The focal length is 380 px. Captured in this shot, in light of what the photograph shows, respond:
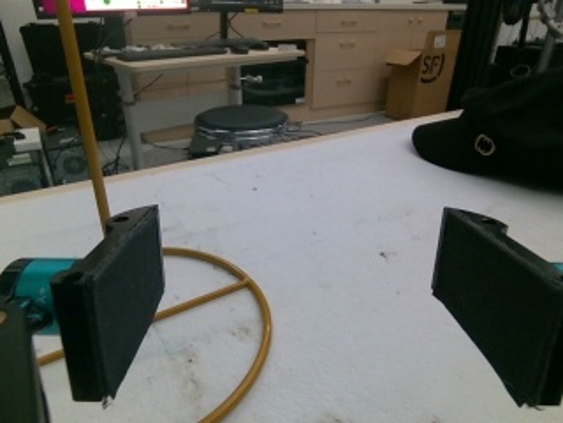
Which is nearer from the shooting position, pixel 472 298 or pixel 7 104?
pixel 472 298

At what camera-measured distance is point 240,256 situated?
0.30 meters

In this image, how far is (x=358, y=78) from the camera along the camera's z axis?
2897 millimetres

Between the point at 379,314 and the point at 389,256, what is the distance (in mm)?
69

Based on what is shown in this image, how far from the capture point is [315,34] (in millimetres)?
2625

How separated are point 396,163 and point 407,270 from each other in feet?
0.77

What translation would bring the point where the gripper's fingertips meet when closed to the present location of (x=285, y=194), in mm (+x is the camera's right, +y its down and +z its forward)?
(0, -24, 283)

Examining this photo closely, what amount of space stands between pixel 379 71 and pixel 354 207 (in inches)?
112.82

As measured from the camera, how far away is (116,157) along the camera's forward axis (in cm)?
215.7

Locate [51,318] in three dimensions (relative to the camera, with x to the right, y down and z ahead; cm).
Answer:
(-4.5, 2.1, 7.2)

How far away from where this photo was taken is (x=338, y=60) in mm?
2777

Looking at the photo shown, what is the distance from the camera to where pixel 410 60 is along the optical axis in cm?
273.4

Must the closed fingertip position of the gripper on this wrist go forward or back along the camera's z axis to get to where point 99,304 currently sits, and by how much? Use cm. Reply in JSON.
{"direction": "back", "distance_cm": 4.7}

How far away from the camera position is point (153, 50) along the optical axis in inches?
58.49

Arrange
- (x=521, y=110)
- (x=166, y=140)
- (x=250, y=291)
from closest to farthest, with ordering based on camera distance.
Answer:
(x=250, y=291)
(x=521, y=110)
(x=166, y=140)

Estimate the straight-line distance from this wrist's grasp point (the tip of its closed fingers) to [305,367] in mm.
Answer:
119

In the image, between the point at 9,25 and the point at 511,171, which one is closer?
the point at 511,171

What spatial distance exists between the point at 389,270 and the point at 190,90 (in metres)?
2.02

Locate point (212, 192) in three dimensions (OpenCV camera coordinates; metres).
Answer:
(-0.074, -0.020, 0.399)

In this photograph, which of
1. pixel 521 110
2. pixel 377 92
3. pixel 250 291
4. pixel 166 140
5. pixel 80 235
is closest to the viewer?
pixel 250 291

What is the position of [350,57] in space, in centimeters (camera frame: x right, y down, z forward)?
(50.4, -112.5, 280.3)

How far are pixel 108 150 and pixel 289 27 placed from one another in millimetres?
1421

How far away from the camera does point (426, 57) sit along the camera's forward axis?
2.70 m

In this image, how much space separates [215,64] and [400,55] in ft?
5.97

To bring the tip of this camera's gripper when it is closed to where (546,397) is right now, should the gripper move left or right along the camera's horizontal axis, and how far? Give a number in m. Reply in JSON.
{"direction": "right", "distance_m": 0.043}

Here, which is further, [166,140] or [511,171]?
[166,140]

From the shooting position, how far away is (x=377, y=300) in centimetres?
25.5
